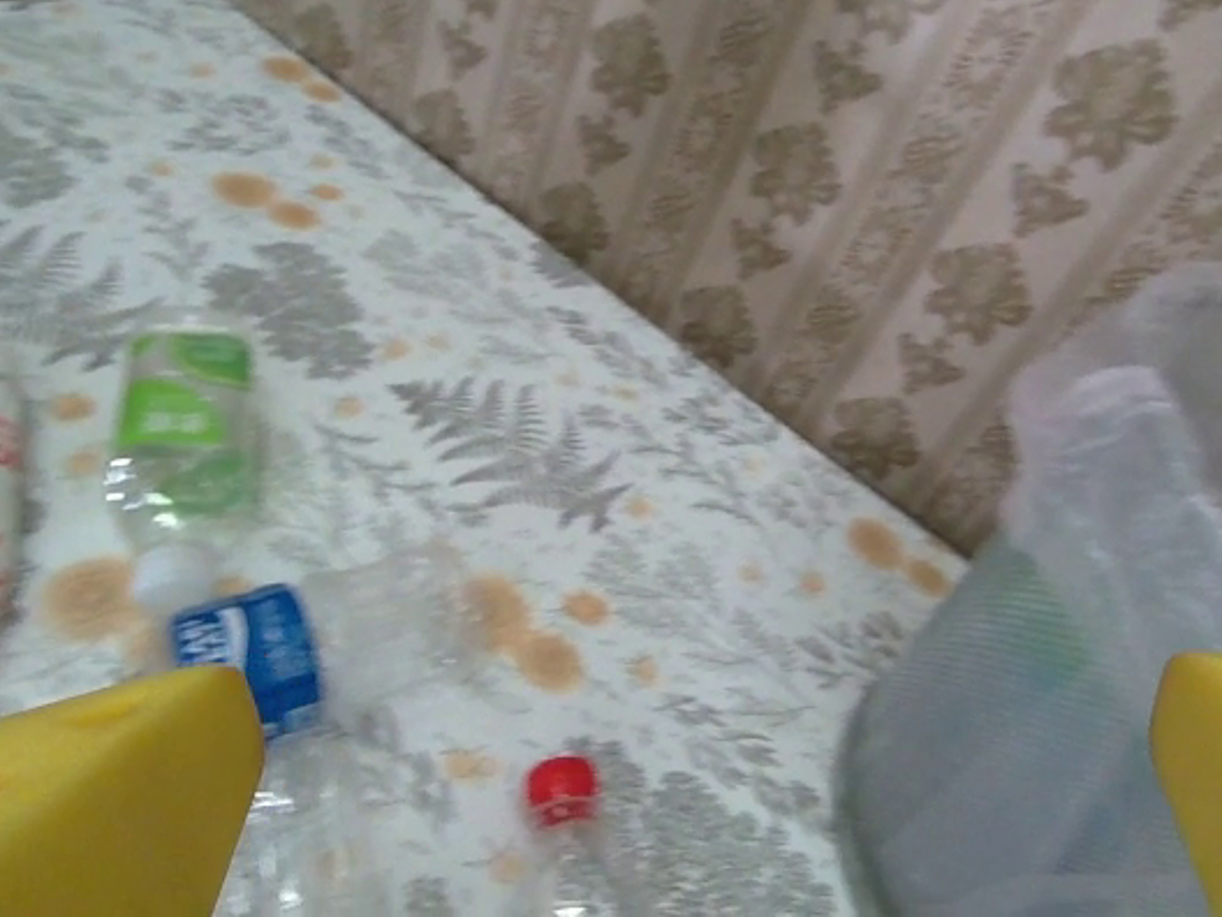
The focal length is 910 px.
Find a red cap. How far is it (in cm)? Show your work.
Location: (558, 783)
Opposite edges: (526, 790), (595, 790)
Apparent size = 595 - 526 = 69 px
True size ≈ 2.9 cm
Depth = focal length * true size / apparent size = 910 * 2.9 / 69 = 38.2 cm
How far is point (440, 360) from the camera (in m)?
0.583
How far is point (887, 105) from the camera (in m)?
0.548
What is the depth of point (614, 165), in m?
0.668
